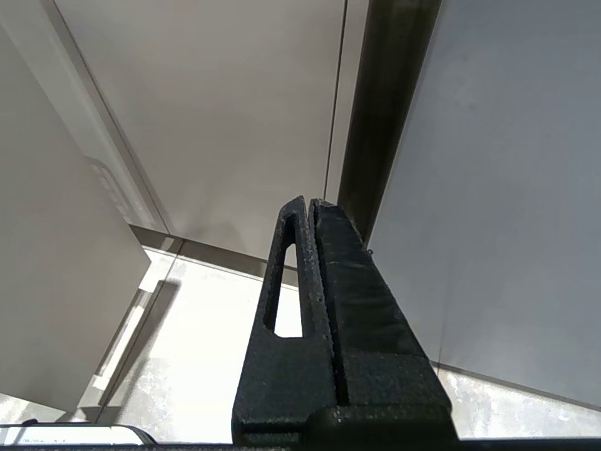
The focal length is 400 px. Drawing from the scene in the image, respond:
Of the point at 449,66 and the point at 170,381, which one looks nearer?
the point at 449,66

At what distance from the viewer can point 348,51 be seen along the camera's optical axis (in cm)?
37.6

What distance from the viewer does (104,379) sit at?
80.3cm

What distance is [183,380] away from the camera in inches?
31.88

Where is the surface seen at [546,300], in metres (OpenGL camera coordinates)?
(0.287, -0.089, -0.482)

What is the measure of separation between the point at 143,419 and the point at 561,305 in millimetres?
747

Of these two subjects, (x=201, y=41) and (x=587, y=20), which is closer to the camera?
(x=587, y=20)

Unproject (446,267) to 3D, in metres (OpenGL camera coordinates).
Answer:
(0.170, -0.050, -0.483)

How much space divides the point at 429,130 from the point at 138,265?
0.664 meters

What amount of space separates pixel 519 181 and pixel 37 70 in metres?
0.592

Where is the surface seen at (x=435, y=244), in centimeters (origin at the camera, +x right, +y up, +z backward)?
(14.7, -2.1, -45.2)

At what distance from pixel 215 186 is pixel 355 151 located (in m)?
0.246

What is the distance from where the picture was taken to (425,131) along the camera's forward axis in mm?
331

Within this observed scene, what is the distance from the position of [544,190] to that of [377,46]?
19.2 centimetres

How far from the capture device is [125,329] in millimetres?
851

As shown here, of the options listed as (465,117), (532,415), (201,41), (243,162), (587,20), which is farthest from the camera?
(532,415)

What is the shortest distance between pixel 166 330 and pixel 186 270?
0.141 m

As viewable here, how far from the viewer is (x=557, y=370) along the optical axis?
0.634 meters

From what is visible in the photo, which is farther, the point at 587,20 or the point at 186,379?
the point at 186,379

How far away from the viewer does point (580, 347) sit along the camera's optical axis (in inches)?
21.71

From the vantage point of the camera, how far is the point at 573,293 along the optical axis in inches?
17.87

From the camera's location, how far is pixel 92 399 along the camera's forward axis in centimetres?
78.8

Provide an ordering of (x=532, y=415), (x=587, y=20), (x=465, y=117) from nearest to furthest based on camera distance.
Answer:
(x=587, y=20) < (x=465, y=117) < (x=532, y=415)
